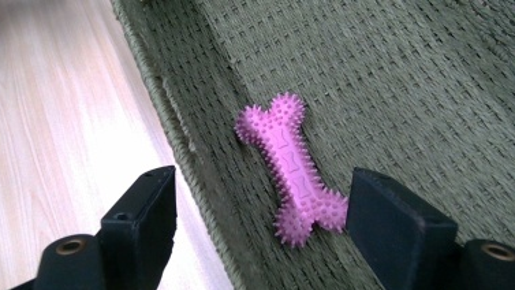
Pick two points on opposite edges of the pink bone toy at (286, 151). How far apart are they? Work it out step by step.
True span ≈ 9.7 cm
Opposite edges: (269, 106), (314, 224)
Apparent span = √((314 - 269)² + (224 - 106)²) = 126 px
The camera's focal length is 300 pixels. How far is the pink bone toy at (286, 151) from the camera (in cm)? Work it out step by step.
Distance = focal length · true span / apparent span = 300 · 9.7 / 126 = 23.1 cm
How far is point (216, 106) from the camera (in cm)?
28.0
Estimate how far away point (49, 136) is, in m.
0.312
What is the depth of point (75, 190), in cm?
28.9
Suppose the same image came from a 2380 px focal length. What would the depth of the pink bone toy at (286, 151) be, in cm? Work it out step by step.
Distance = focal length · true span / apparent span = 2380 · 9.7 / 126 = 183.2 cm
